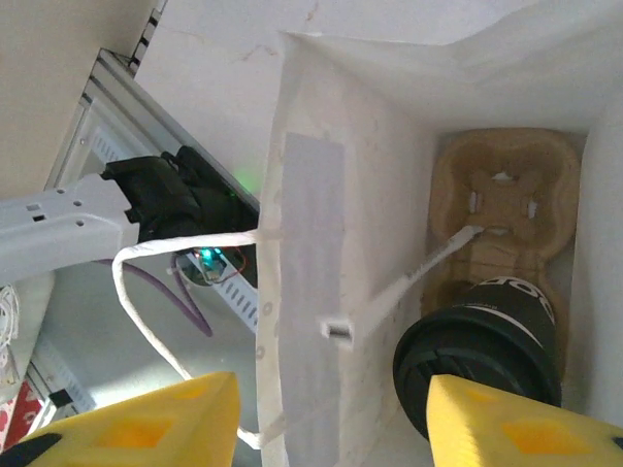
- How far does the arm still need to advance before the fingertips are even with the takeout coffee at column 480, row 356? Measure in centimetres.
- 8.3 cm
- teleop check: sideways distance from claw to the takeout coffee at column 480, row 356? Measure in centimetres.
- right 7.1 cm
- How much more forward travel do the fingers need to be level with the bag at column 340, row 124? Measure in centimetres.
- 11.3 cm
- The bag at column 340, row 124 — how much sideways and how much up or down to line up? Measure in centimetres.
- right 0.3 cm, up 4.1 cm
